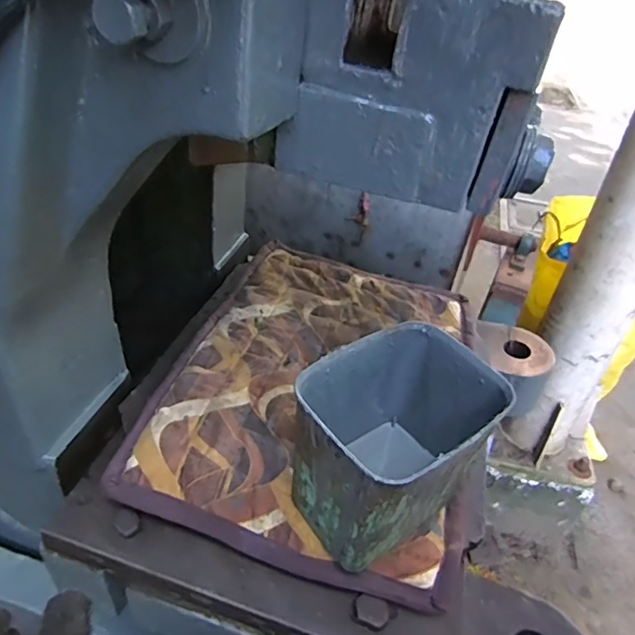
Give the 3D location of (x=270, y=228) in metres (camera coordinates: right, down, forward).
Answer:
(-0.118, -0.222, 1.225)

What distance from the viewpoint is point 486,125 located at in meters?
0.33

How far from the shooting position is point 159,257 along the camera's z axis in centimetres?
78.0

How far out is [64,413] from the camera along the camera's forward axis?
481 mm

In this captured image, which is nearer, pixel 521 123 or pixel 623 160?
pixel 521 123

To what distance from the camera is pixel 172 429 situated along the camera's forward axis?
0.51m

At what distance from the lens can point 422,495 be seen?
477 millimetres

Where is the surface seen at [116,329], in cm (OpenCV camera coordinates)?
(-21.1, 1.3, 51.7)

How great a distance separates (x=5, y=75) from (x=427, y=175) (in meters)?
0.27

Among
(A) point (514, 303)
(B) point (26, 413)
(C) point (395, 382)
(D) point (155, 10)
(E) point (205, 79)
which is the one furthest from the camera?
(A) point (514, 303)

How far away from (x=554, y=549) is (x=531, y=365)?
918 mm

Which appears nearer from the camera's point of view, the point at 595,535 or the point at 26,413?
the point at 26,413

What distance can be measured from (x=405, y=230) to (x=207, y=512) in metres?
0.78

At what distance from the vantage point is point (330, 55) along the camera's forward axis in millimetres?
331

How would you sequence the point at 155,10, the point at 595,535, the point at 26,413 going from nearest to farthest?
the point at 155,10 → the point at 26,413 → the point at 595,535

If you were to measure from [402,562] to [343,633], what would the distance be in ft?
0.26

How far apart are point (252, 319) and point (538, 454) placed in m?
1.02

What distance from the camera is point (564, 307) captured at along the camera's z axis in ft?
3.91

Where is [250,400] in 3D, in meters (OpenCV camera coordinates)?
(-0.076, 0.095, 0.560)

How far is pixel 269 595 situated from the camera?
44.7cm

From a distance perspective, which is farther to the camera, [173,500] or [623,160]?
[623,160]

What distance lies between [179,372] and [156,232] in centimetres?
29.5

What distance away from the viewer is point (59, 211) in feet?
1.12
